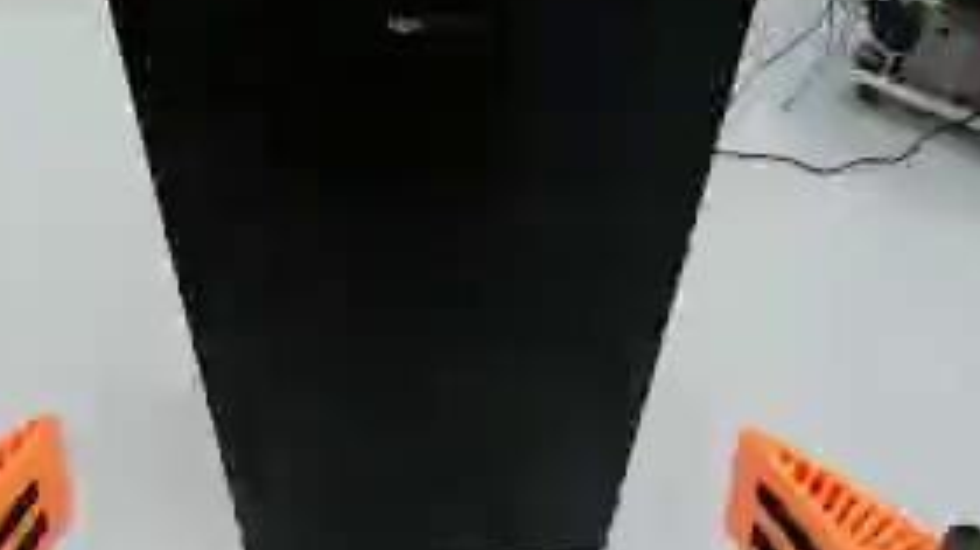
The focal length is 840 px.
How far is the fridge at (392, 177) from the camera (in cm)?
68.8
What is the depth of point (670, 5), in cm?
59.3
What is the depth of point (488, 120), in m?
0.649
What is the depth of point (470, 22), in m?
0.597
